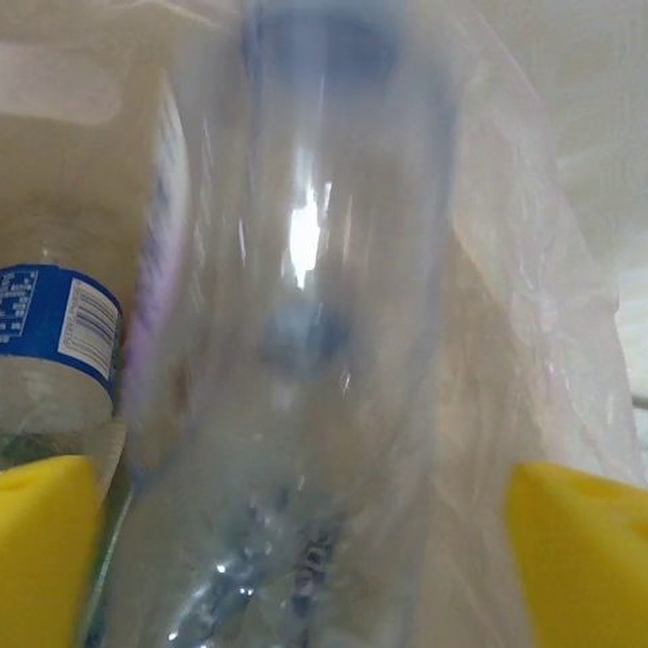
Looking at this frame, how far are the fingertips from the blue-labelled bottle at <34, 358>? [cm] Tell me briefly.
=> 12.4cm from the fingertips.
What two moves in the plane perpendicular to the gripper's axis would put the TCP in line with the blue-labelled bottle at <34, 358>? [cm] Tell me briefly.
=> You'd move 9.1cm to the left and 2.6cm down.
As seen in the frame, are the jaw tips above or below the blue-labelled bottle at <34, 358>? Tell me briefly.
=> In the frame, the jaw tips are below the blue-labelled bottle at <34, 358>.
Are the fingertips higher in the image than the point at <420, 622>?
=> Yes.
